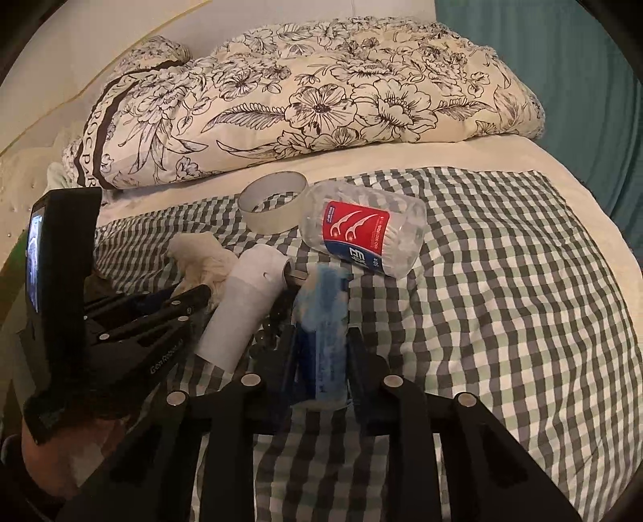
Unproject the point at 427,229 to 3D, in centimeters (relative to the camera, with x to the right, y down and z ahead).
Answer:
(9.7, -3.6, 21.1)

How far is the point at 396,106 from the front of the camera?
0.990 feet

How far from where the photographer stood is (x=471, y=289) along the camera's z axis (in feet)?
0.559

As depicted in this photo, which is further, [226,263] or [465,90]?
[465,90]

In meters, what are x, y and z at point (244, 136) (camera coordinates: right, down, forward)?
(-0.116, -0.200, 0.323)

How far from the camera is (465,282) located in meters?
0.175

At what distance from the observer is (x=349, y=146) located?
0.353 meters

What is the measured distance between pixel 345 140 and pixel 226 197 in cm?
19.4

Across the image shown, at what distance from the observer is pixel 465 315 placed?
6.26 inches

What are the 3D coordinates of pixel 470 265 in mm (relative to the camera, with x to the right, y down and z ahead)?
(125, -4, 181)

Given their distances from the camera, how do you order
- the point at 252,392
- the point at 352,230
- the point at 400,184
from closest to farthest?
1. the point at 252,392
2. the point at 352,230
3. the point at 400,184

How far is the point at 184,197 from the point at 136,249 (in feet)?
0.415

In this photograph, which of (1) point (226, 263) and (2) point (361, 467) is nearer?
(2) point (361, 467)

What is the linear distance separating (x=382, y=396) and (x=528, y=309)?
161mm

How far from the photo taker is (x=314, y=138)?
1.080 ft

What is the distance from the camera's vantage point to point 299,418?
0.137m

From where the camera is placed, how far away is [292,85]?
30.3 cm

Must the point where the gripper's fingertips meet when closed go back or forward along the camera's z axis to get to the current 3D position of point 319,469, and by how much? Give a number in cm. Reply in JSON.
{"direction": "back", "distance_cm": 2.1}

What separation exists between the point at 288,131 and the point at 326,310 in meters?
0.304

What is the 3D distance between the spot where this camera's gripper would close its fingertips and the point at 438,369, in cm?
8.2

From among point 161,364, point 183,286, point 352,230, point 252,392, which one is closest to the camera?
point 252,392

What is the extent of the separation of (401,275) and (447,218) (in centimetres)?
8.5

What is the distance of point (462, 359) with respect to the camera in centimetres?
13.9

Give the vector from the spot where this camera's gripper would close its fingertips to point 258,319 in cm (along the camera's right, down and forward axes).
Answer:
(-4.6, -0.1, 4.4)

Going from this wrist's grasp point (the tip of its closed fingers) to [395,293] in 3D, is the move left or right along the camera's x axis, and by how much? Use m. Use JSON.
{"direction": "right", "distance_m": 0.056}

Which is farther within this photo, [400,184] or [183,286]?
[400,184]

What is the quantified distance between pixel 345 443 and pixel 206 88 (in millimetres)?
498
